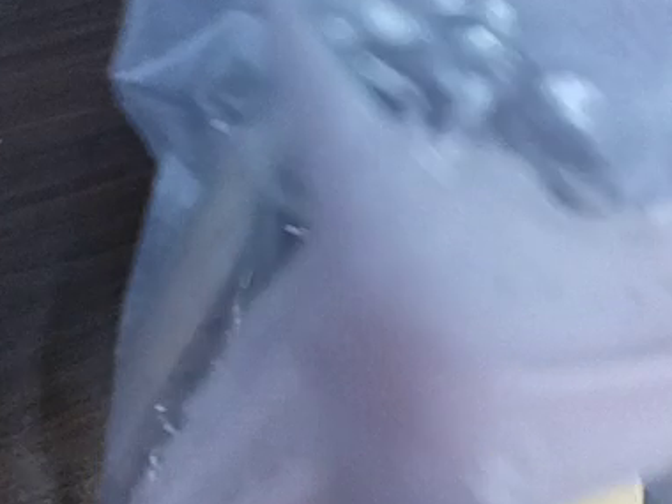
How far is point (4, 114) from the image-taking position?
0.28 m

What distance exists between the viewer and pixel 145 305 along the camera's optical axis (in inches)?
10.76

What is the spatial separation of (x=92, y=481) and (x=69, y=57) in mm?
235

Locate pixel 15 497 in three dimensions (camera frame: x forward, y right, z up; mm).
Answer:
(209, -135, -99)

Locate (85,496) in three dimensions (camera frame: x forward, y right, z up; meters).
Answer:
(0.222, -0.107, -0.100)

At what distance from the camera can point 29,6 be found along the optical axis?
0.32 m

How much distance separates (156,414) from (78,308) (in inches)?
2.37

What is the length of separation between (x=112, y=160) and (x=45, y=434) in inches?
5.71

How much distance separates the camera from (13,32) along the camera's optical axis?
0.31 meters

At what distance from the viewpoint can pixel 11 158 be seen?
0.28m

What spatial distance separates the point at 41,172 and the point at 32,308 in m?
0.07

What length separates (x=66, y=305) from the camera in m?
0.26

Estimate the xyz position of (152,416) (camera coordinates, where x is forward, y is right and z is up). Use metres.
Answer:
(0.250, -0.082, -0.072)

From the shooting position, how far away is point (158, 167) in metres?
0.31

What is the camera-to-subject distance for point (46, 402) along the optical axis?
0.23 metres

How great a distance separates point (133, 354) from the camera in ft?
0.85
